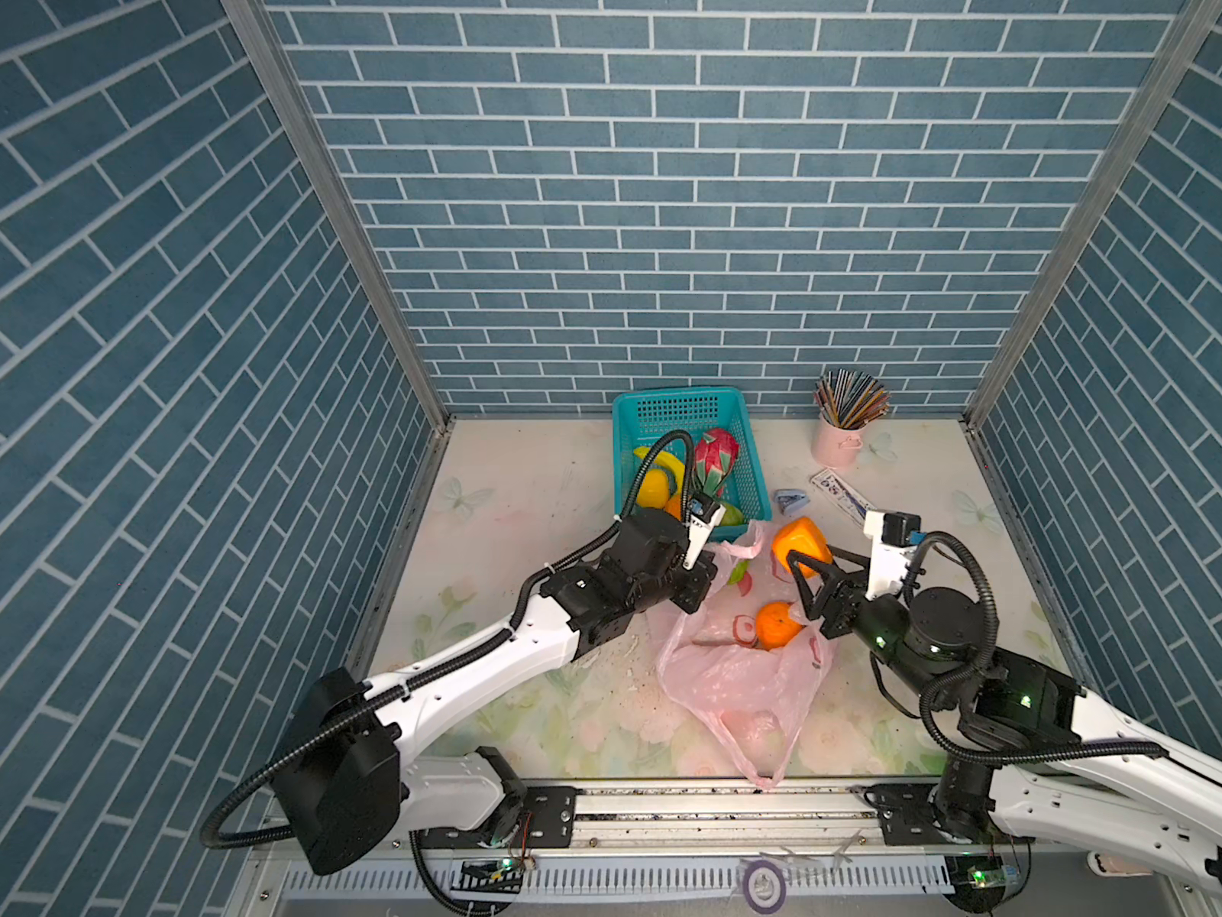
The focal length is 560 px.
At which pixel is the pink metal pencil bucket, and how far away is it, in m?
(835, 446), 1.091 m
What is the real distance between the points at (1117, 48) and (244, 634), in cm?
138.3
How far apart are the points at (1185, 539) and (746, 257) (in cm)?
76.3
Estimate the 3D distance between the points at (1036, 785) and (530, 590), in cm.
59.1
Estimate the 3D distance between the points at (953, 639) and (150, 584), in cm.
79.4
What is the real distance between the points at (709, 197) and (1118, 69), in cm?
58.3
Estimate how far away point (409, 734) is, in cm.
42.3
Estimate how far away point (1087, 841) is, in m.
0.572
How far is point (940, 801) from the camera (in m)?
0.668
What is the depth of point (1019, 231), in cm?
95.0
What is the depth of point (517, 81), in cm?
77.8
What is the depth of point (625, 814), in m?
0.766
